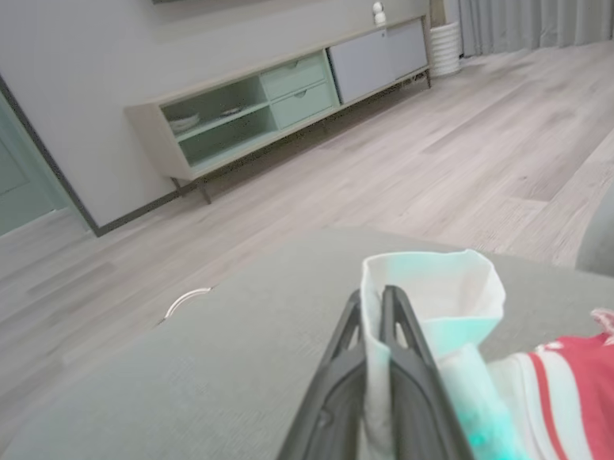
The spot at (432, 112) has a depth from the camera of 236cm.
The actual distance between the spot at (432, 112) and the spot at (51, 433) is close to 238cm.
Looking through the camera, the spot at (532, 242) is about 96cm away.
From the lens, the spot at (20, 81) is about 187cm away.
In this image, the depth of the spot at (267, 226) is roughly 162cm.
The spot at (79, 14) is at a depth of 195cm.
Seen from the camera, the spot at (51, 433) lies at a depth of 40cm.
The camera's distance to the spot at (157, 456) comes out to 31cm.
